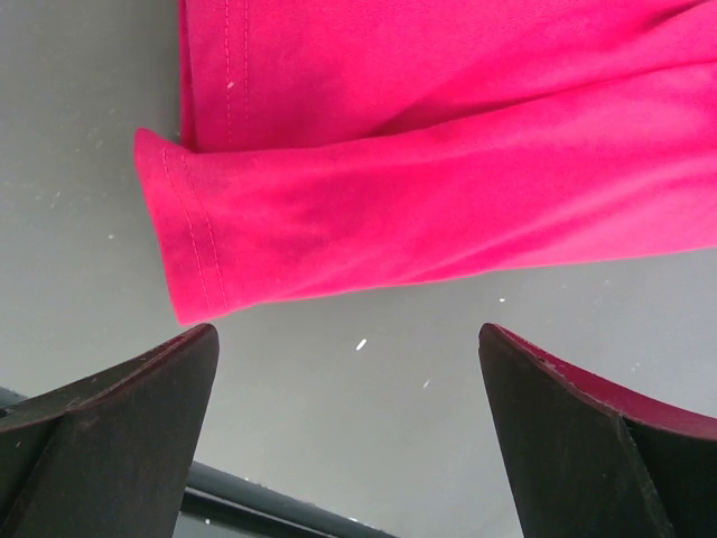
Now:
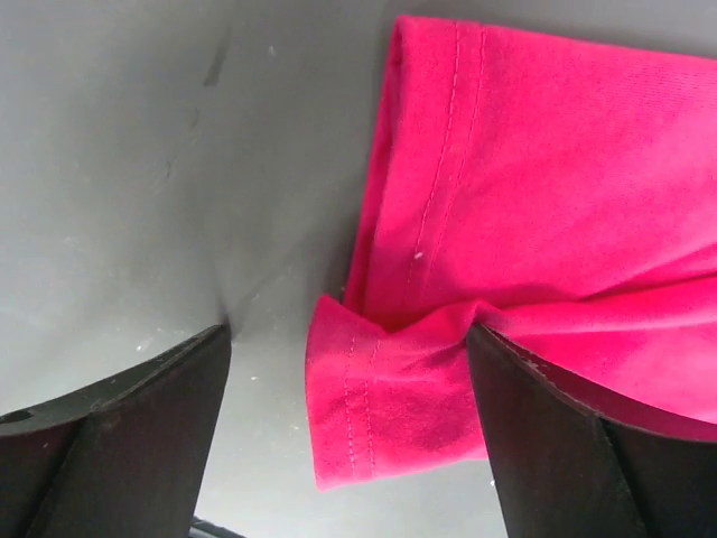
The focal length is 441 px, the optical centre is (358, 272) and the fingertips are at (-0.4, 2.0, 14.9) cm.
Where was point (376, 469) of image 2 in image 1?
[228, 298]
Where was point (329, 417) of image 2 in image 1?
[176, 249]
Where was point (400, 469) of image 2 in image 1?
[250, 297]
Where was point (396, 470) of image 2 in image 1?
[244, 296]
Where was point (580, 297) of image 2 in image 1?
[377, 125]
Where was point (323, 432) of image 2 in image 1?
[174, 266]
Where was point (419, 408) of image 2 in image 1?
[262, 242]
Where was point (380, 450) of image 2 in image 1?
[228, 279]
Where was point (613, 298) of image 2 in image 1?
[410, 134]
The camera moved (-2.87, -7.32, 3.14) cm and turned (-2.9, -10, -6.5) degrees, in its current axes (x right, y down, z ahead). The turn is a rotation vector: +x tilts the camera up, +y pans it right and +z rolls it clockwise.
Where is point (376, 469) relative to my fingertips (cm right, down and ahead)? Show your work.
Same point in image 1: (228, 298)
Lens distortion: small
With the camera's turn undone = (228, 298) rotated by (2.9, 10, 6.5) degrees = (308, 265)
Shift in y = 265 - 469 = -204 px
Pixels from centre = 265 - 272 = -7 px
Depth = (focal length × move down - pixels from centre × move ahead) / shift = (441 × (-7.32) - (-7) × 3.14) / (-204) = (-3228.12 - (-21.98)) / (-204) = -3206.14 / (-204) = 15.7 cm
Right of the camera = (x - centre x) × depth / focal length = (376 - 358) × 15.7 / 441 = 0.6 cm
Down from the camera = (y - centre y) × depth / focal length = (469 - 272) × 15.7 / 441 = 7.0 cm
From the fingertips = (right, down, depth) - fingertips = (0.6, 7.0, 15.7) - (-0.4, 2.0, 14.9) = (1.0, 5.0, 0.8) cm
Between the fingers? no
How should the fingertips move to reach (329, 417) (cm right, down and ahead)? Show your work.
Same point in image 1: (176, 249)
Lens distortion: small
With the camera's turn undone = (176, 249) rotated by (2.9, 10, 6.5) degrees = (265, 213)
Shift in y = 213 - 417 = -204 px
Pixels from centre = 213 - 272 = -59 px
Depth = (focal length × move down - pixels from centre × move ahead) / shift = (441 × (-7.32) - (-59) × 3.14) / (-204) = (-3228.12 - (-185.26)) / (-204) = -3042.86 / (-204) = 14.9 cm
Right of the camera = (x - centre x) × depth / focal length = (329 - 358) × 14.9 / 441 = -1.0 cm
Down from the camera = (y - centre y) × depth / focal length = (417 - 272) × 14.9 / 441 = 4.9 cm
From the fingertips = (right, down, depth) - fingertips = (-1.0, 4.9, 14.9) - (-0.4, 2.0, 14.9) = (-0.6, 2.9, 0.0) cm
Between the fingers? no
